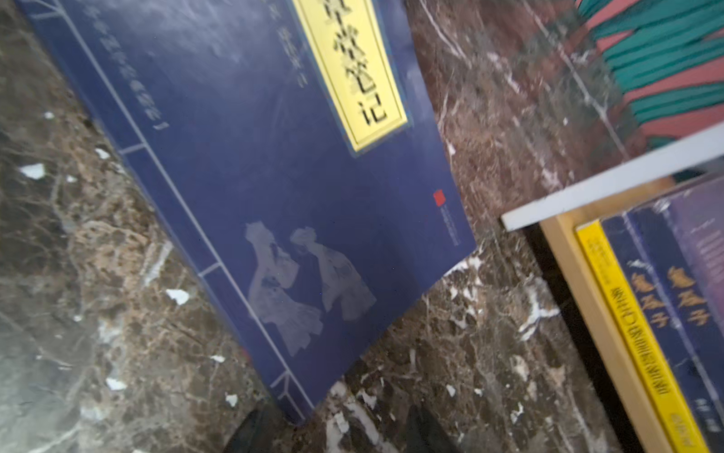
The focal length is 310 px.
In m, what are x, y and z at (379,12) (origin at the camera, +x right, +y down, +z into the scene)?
(0.007, -0.089, 0.146)

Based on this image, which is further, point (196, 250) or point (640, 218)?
point (640, 218)

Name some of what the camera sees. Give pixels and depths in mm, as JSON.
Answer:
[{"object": "yellow-spined book", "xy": [641, 368], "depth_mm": 186}]

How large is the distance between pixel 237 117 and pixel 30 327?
101 millimetres

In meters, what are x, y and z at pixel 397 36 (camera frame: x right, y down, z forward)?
(0.016, -0.084, 0.154)

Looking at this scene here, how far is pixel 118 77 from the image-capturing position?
0.099 m

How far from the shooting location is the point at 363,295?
149 millimetres

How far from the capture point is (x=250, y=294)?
4.63 inches

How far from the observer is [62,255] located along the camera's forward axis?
10.5cm

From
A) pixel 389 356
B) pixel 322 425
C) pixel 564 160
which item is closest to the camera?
pixel 322 425

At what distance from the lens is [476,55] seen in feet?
0.959

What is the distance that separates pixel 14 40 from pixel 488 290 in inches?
10.49

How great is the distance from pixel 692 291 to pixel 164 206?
0.250 meters

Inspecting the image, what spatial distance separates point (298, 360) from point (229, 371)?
29 millimetres

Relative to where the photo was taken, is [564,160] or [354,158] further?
[564,160]

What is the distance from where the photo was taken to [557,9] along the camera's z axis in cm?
41.3

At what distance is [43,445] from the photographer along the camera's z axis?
0.086m

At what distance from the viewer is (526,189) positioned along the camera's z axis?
261mm
